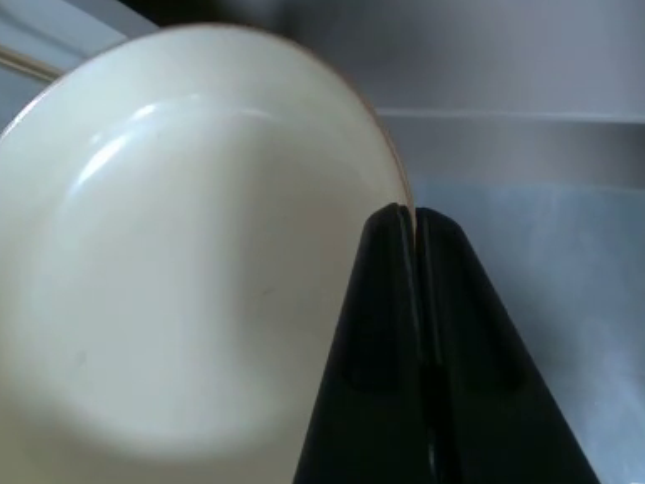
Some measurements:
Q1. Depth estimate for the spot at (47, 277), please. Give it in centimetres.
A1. 19.3 centimetres

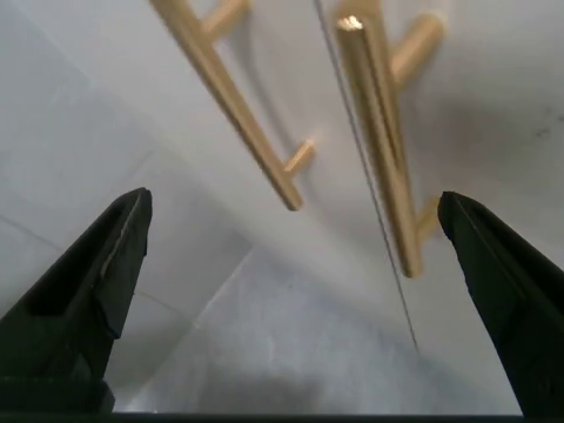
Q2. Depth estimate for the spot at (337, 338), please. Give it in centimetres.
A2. 76.5 centimetres

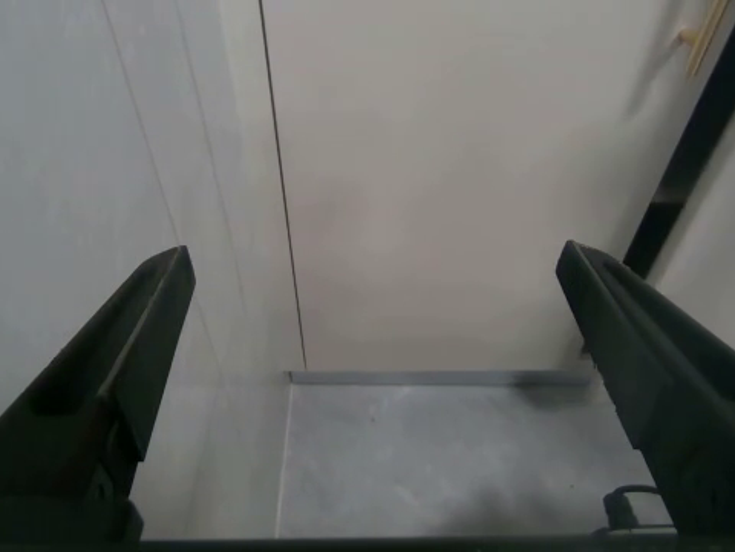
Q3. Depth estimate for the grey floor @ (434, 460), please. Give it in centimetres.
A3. 76.5 centimetres

